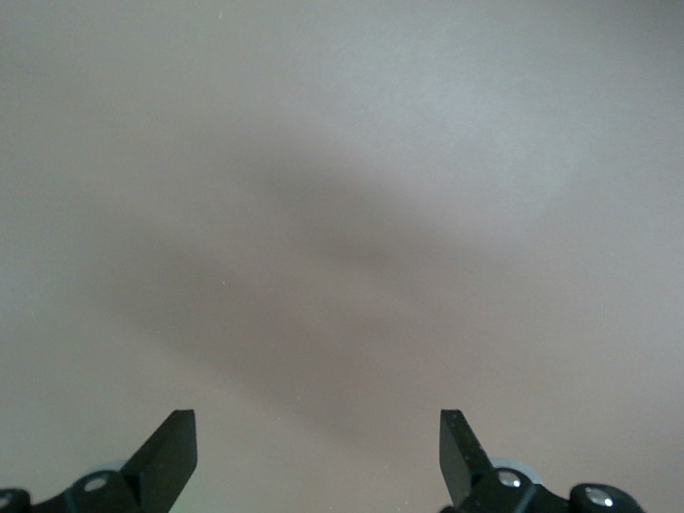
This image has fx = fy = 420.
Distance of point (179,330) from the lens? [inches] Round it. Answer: That's 20 in.
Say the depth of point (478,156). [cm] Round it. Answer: 41 cm from the camera.
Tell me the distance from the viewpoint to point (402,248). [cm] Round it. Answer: 45 cm or so.
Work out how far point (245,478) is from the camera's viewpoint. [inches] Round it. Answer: That's 22 in.
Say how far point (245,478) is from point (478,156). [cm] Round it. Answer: It's about 51 cm.
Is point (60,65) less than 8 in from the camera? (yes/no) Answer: No.
